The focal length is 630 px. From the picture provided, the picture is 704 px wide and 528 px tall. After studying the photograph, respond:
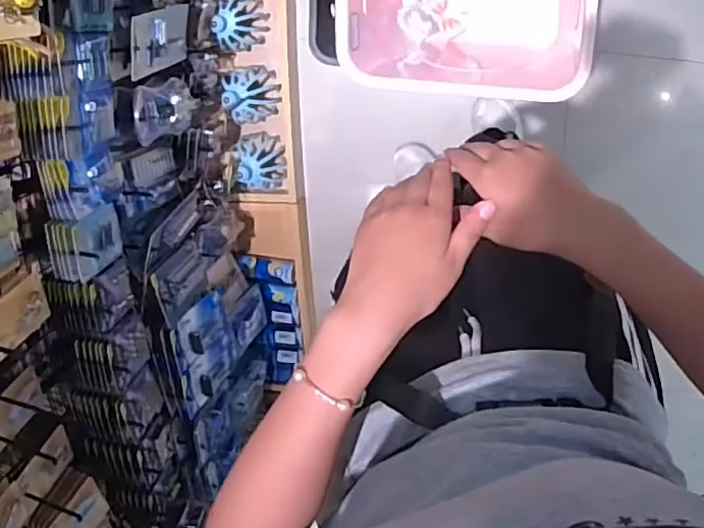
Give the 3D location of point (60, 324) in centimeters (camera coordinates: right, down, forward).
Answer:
(-45.7, 10.2, 90.1)

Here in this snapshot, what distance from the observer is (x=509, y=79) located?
0.88 m

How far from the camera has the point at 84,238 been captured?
83.4 cm

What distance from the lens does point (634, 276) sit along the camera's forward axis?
36.5 centimetres

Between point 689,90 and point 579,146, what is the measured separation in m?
0.27

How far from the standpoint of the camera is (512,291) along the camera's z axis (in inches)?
21.84

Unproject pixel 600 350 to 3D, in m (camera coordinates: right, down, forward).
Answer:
(0.186, 0.069, 0.447)

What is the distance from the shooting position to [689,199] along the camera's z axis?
45.21 inches

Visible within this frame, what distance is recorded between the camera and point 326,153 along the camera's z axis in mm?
1389

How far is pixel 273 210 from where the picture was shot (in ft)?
4.61

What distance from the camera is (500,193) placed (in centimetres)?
42.8

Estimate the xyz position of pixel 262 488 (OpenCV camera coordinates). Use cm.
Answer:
(-6.3, 15.2, 40.4)

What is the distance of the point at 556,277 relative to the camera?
54.1cm
